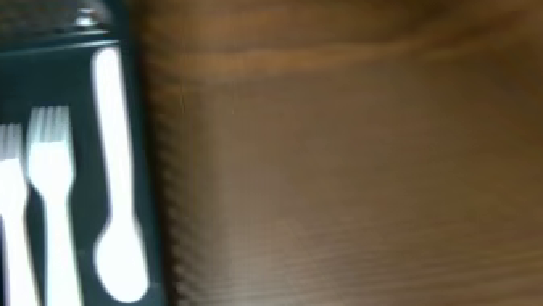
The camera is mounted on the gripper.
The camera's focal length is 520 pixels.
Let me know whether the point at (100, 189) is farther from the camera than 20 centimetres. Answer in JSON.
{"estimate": true}

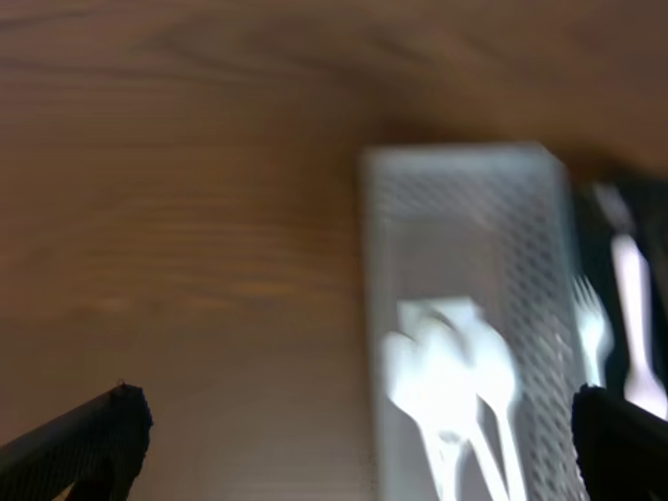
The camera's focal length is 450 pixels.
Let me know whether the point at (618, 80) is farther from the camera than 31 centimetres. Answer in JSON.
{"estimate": true}

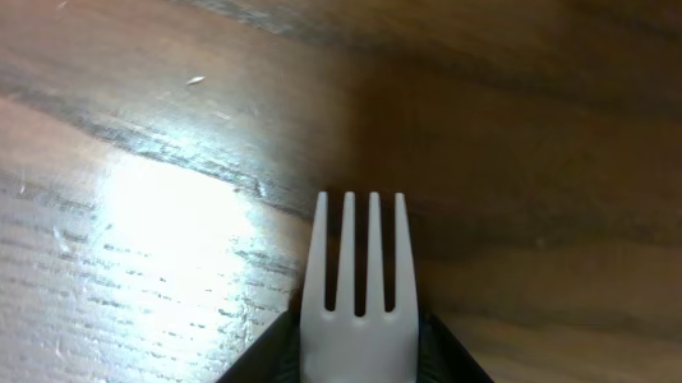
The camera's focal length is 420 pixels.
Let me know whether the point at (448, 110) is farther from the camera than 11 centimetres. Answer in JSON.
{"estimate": false}

